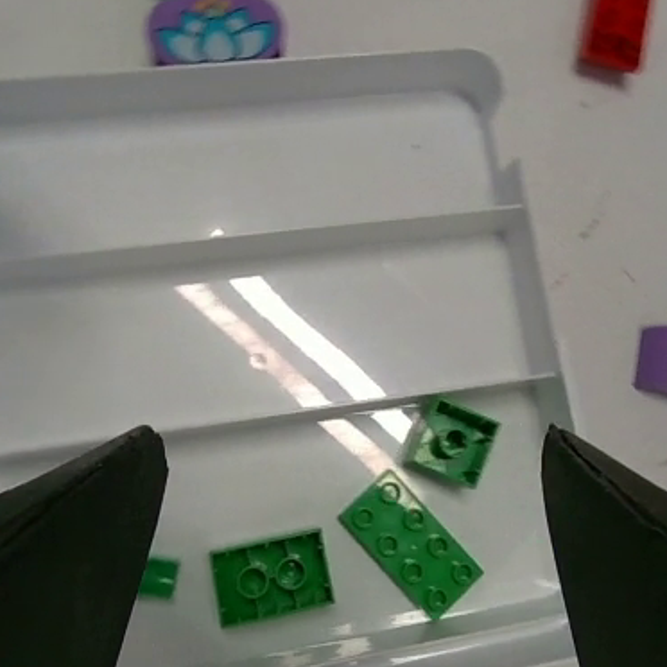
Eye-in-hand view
Which of left or right would make the claim 'the red lego @ (617, 11) isn't on the gripper's ___' the truth, judging by the camera view? Answer in JSON.
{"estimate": "left"}
Nudging the red lego @ (617, 11) so it sits nearer the image's vertical centre line means moving it which way, right or left? Answer in JSON.
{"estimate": "left"}
